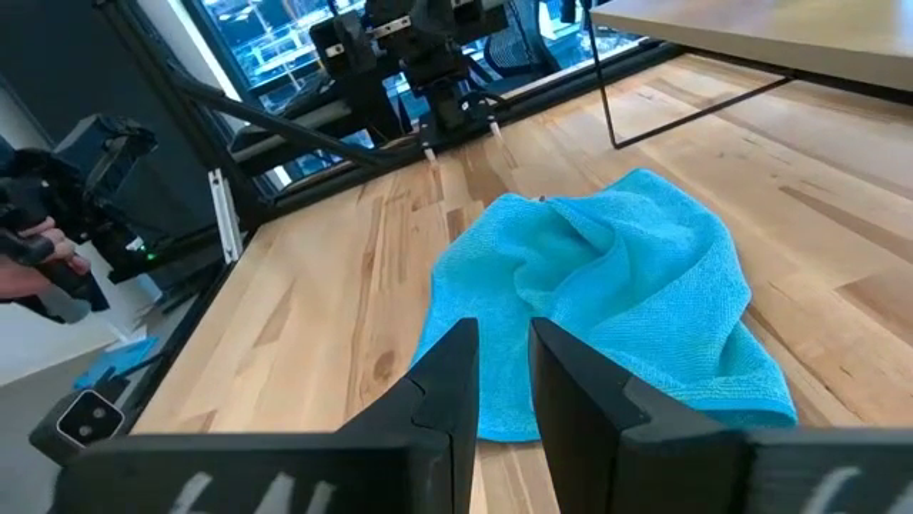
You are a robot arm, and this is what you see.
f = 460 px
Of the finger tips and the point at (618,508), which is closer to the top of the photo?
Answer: The finger tips
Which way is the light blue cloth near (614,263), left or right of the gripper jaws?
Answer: Right
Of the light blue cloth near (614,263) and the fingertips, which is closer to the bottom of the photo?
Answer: The fingertips
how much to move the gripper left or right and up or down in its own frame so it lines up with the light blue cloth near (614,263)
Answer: Right by 8.5 cm, down by 5.3 cm
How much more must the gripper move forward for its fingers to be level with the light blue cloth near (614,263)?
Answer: 18.3 cm
